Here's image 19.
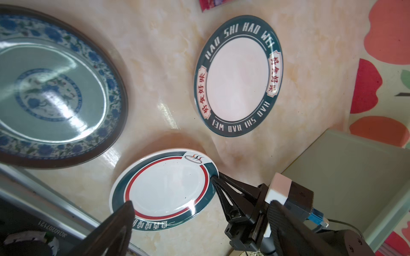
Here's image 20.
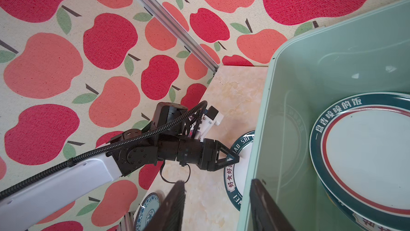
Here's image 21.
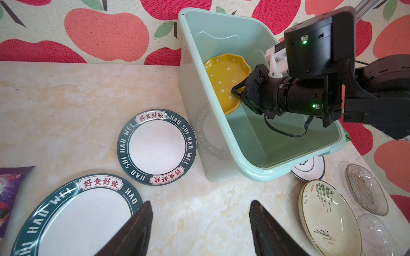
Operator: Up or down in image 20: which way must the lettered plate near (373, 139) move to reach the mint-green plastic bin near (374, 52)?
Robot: Up
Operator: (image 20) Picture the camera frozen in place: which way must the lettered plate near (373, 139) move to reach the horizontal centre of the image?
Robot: Left
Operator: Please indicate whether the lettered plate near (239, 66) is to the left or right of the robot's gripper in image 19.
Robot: Right
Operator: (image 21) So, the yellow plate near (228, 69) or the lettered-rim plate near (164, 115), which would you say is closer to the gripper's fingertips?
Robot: The lettered-rim plate
